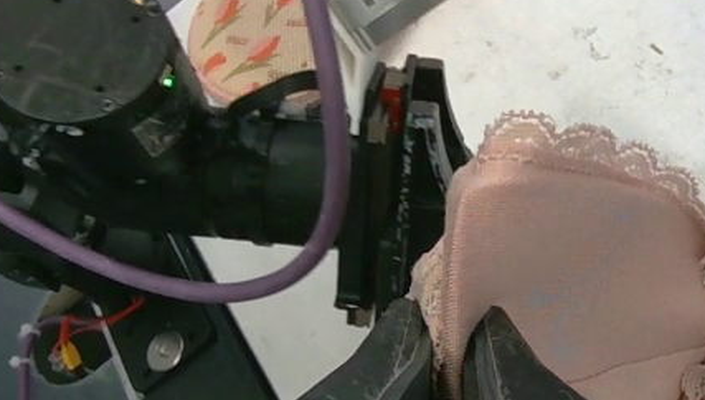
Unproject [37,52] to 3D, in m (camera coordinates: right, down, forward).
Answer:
(-0.095, -0.045, 0.237)

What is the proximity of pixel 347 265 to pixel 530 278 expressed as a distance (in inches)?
6.40

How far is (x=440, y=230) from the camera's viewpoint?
0.934 ft

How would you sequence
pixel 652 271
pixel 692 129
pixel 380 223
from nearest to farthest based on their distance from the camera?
1. pixel 652 271
2. pixel 380 223
3. pixel 692 129

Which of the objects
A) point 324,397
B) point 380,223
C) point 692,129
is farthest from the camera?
point 692,129

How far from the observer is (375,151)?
10.63 inches

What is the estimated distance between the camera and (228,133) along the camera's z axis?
287 millimetres

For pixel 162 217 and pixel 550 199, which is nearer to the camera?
pixel 550 199

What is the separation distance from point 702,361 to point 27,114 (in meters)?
0.201

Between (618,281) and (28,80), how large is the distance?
184 mm

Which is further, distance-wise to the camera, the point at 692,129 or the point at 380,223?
the point at 692,129

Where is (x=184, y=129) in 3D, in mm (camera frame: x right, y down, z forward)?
(-56, -24, 257)

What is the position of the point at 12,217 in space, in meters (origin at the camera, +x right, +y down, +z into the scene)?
(-0.129, 0.007, 0.296)

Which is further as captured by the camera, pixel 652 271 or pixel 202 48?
pixel 202 48

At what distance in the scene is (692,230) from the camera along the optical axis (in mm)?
148

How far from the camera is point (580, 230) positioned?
0.134 m

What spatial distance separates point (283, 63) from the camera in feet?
1.826

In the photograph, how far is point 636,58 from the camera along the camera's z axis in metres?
0.475

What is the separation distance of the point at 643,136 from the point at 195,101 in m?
0.306

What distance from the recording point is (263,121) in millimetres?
294

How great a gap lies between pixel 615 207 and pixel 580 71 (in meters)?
0.383

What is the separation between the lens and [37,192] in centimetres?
30.6

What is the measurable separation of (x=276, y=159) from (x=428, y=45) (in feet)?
1.015
